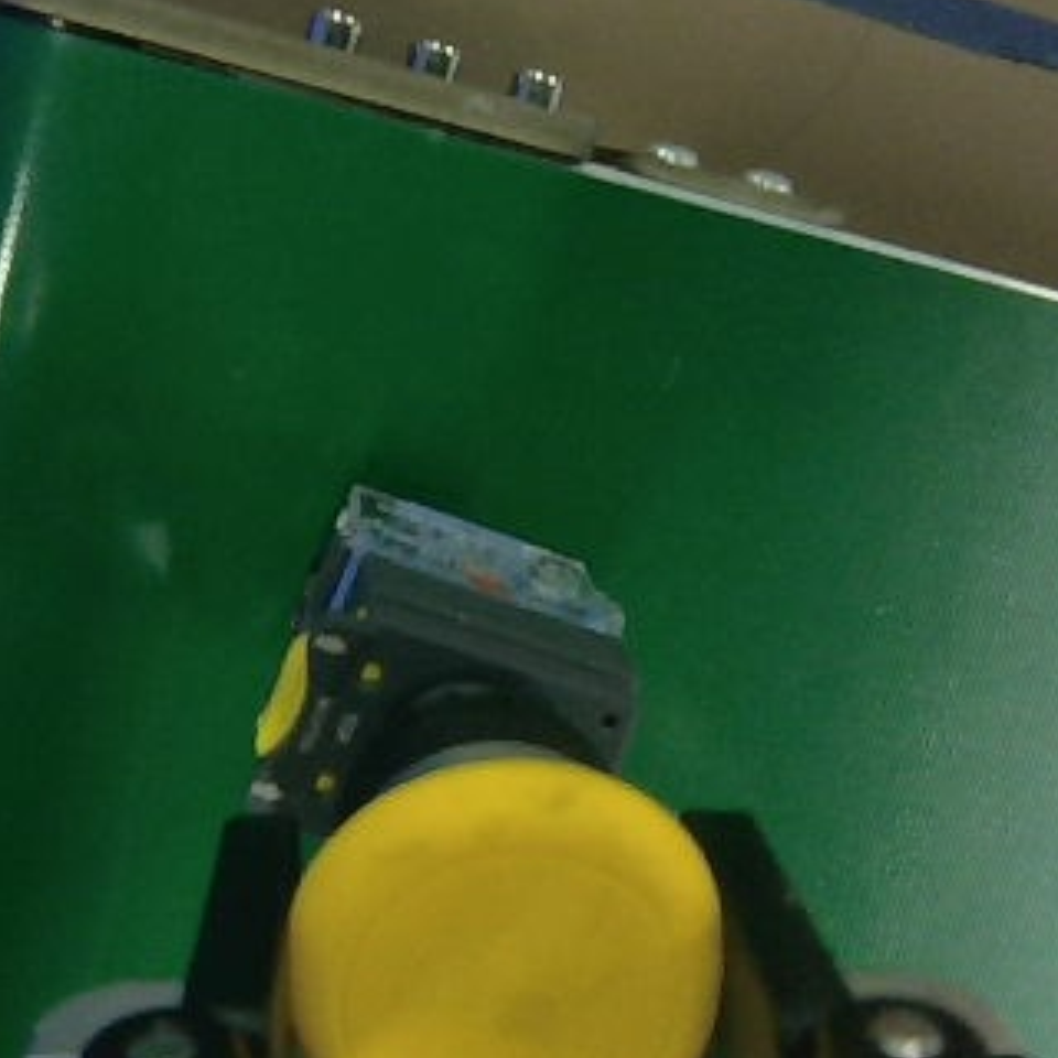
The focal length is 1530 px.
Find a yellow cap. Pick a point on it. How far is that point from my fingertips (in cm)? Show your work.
Where the fingertips would meet: pixel (485, 912), depth ≈ 16.0 cm
Yellow cap: pixel (507, 953), depth ≈ 12.8 cm
Ahead = object depth - fingertip depth = 12.8 - 16.0 = -3.2 cm
Right of the fingertips ≈ -0.1 cm
Down from the fingertips ≈ -0.8 cm
Straight-line distance = √(ahead² + right² + down²) = √((-3.2)² + (-0.1)² + (-0.8)²) = 3.3 cm
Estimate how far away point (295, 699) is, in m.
0.17
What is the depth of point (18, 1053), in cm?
21.0
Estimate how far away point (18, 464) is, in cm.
19.6
